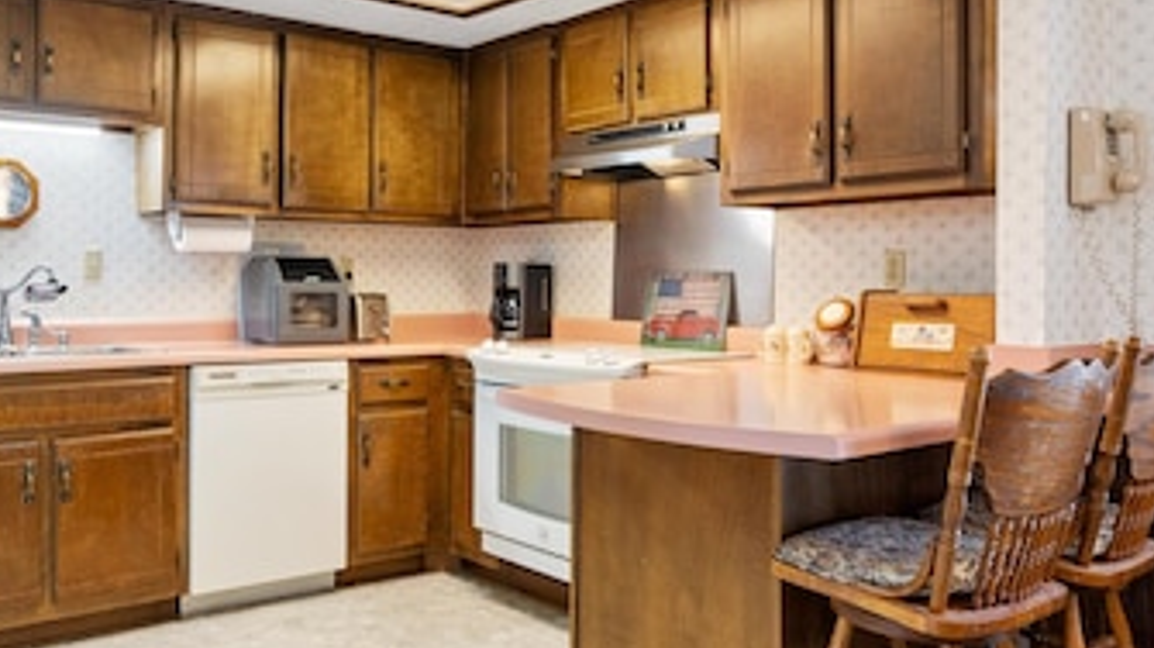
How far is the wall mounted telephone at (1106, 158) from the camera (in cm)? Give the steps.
Edge pixels: (1095, 107), (1095, 209)
True size parallel to the image plane ≈ 26.4 cm
Size in the image = 209 - 107 = 102 px
Focal length ≈ 1060 px
Depth = focal length × true size / size in the image = 1060 × 26.4 / 102 = 274.4 cm
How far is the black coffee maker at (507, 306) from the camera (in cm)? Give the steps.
Edge pixels: (505, 261), (505, 341)
True size parallel to the image plane ≈ 35.3 cm
Size in the image = 341 - 261 = 80 px
Depth = focal length × true size / size in the image = 1060 × 35.3 / 80 = 467.7 cm
